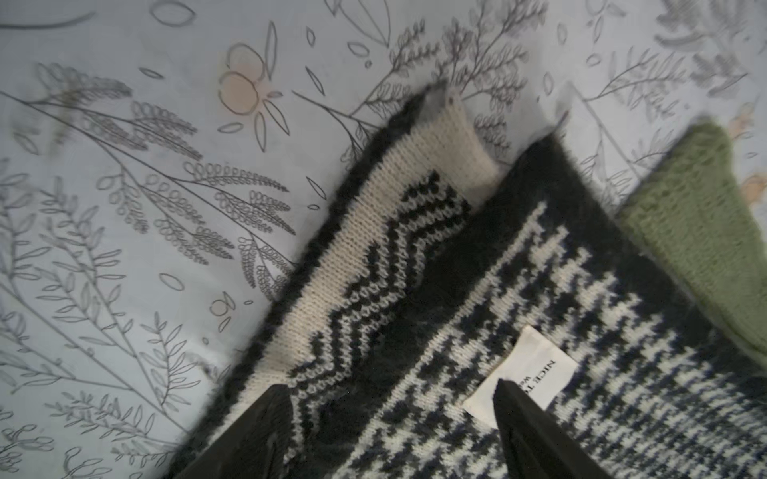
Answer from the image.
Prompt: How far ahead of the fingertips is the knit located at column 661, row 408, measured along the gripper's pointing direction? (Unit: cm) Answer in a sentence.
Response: The knit located at column 661, row 408 lies ahead of the gripper tips, along the gripper axis, by 2.9 centimetres.

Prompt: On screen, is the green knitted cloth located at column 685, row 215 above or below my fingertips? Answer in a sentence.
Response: The green knitted cloth located at column 685, row 215 appears above the fingertips in the picture.

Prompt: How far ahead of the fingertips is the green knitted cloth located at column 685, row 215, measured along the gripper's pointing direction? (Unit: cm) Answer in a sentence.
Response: The green knitted cloth located at column 685, row 215 lies ahead of the gripper tips, along the gripper axis, by 6.3 centimetres.

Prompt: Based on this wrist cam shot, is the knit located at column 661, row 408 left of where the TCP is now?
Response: no

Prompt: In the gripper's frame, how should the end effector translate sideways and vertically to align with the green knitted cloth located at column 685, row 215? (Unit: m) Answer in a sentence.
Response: In the gripper frame, pointing the fingers straight at the green knitted cloth located at column 685, row 215 calls for a shift of 0.149 metres right and 0.038 metres up.

